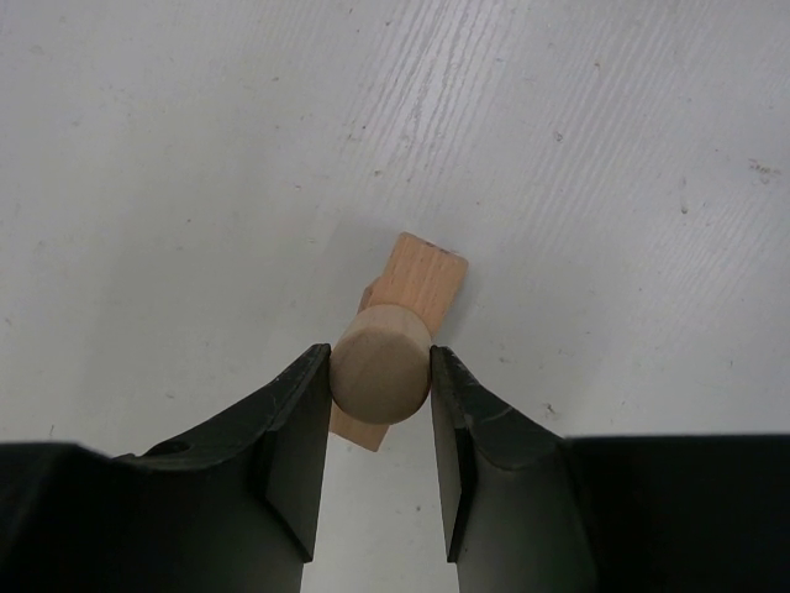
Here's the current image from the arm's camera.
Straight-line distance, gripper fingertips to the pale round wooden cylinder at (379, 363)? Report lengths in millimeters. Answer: Roughly 12 mm.
